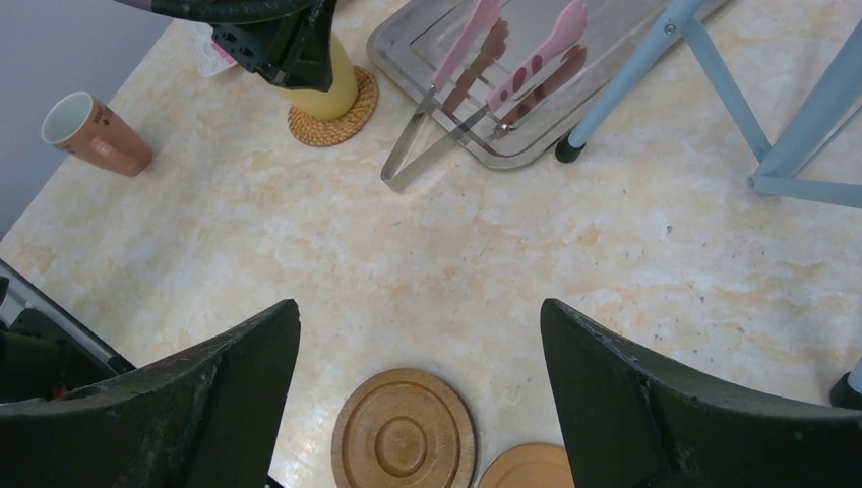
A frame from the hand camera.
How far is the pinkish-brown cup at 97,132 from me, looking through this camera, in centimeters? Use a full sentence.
The pinkish-brown cup at 97,132 lies at roughly 46.9 centimeters from the camera.
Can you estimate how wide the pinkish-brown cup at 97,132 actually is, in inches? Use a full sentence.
In reality, the pinkish-brown cup at 97,132 is 2.5 inches wide.
